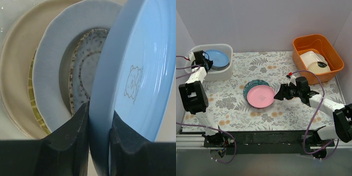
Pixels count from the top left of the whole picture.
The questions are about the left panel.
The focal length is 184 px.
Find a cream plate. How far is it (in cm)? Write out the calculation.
Position in the image: (12, 73)
Opposite edges: (16, 125), (47, 1)
Size in the image = √((47 - 16)² + (125 - 1)²) = 128 px
True size ≈ 15.4 cm
Depth = focal length · true size / size in the image = 184 · 15.4 / 128 = 22.1 cm
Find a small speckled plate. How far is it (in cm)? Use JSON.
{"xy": [87, 64], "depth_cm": 22.1}
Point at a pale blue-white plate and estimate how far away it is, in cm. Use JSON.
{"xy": [49, 73], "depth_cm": 17.9}
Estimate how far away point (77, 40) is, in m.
0.20
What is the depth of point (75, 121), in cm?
10.6
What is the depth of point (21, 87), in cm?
21.4
